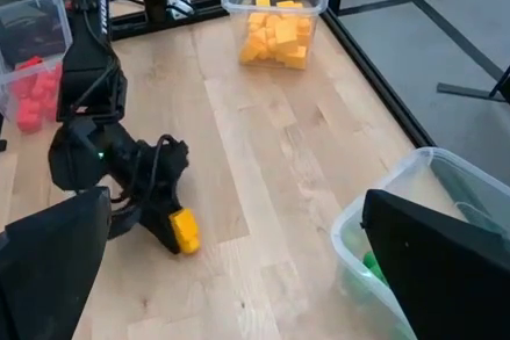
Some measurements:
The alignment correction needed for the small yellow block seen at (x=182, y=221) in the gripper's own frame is 4.3 cm left and 23.5 cm down.
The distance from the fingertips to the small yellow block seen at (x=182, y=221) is 42.2 cm.
